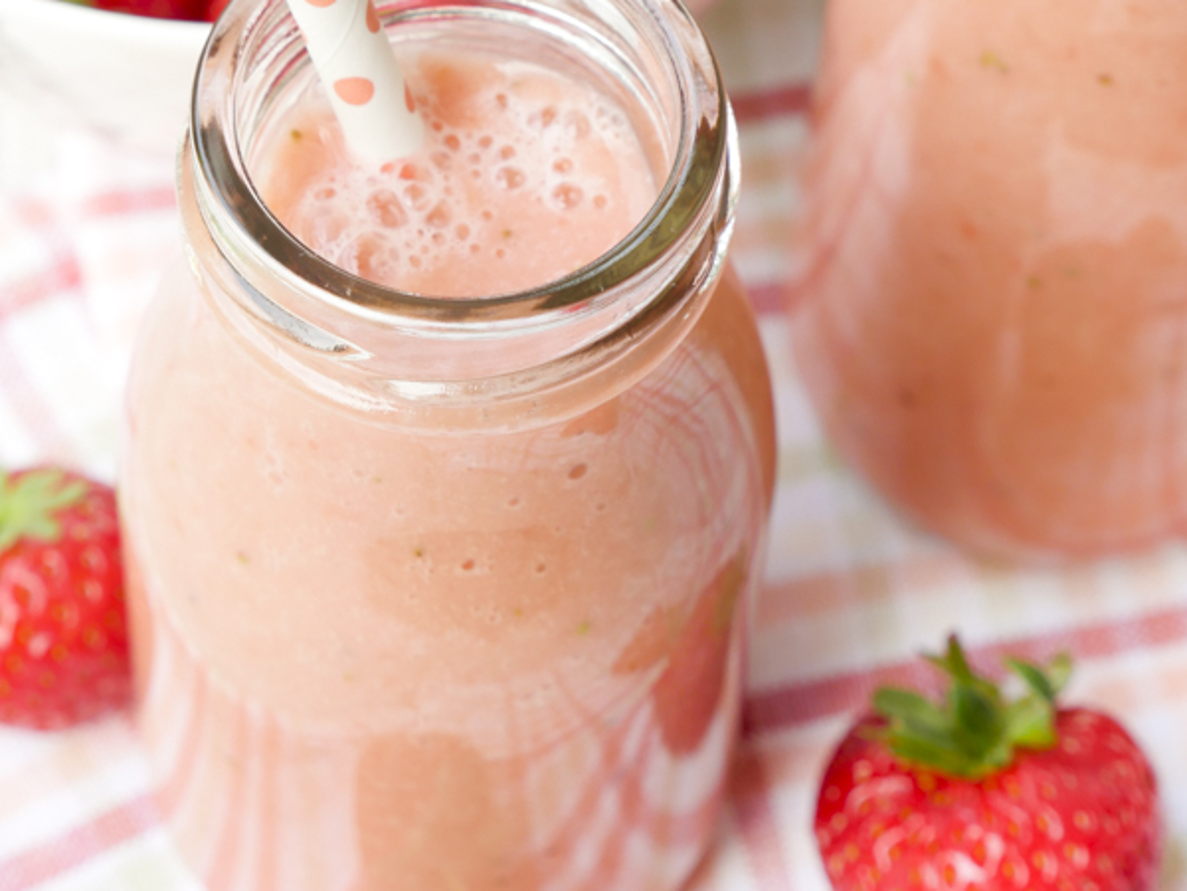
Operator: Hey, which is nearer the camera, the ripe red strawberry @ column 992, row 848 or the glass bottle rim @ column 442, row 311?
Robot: The glass bottle rim.
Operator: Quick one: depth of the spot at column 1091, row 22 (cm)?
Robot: 30.2cm.
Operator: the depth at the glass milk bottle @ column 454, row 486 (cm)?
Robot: 26.7cm.
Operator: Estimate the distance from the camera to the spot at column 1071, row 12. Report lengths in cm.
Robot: 30.3cm.
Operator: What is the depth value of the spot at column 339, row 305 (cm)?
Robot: 25.1cm.
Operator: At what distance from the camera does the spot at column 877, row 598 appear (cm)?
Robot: 36.7cm.
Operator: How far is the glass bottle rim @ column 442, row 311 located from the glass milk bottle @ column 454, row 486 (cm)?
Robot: 2.4cm.
